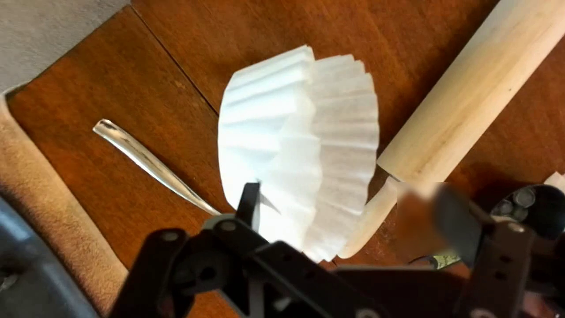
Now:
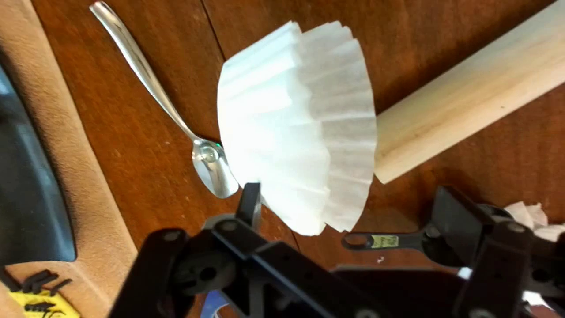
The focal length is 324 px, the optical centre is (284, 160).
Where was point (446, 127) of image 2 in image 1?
[467, 125]
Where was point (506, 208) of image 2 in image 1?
[545, 182]
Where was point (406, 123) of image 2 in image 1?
[427, 134]
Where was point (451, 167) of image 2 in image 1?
[478, 161]
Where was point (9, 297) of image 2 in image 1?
out of view
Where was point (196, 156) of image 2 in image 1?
hidden
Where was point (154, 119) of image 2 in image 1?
[179, 214]
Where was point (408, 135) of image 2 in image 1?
[434, 144]
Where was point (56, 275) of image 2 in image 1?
out of view
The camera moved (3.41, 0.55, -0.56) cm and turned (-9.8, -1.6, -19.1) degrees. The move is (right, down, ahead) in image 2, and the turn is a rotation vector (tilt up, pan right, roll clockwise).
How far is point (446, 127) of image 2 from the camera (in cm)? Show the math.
Same point in image 1: (467, 125)
Lens distortion: small
With the camera's turn undone = (467, 125) rotated by (9.8, 1.6, 19.1) degrees = (493, 134)
Shift in x = 493 - 446 = 47 px
Pixels from centre = 493 - 284 = 209 px
Depth = (focal length * move right - pixels from centre * move ahead) / shift = (324 * 3.41 - 209 * (-0.56)) / 47 = (1104.84 - (-117.04)) / 47 = 1221.88 / 47 = 26.0 cm
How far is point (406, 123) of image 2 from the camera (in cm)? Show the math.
Same point in image 1: (427, 134)
Lens distortion: small
With the camera's turn undone = (427, 134) rotated by (9.8, 1.6, 19.1) degrees = (450, 129)
Shift in x = 450 - 406 = 44 px
Pixels from centre = 450 - 284 = 166 px
Depth = (focal length * move right - pixels from centre * move ahead) / shift = (324 * 3.41 - 166 * (-0.56)) / 44 = (1104.84 - (-92.96)) / 44 = 1197.8 / 44 = 27.2 cm
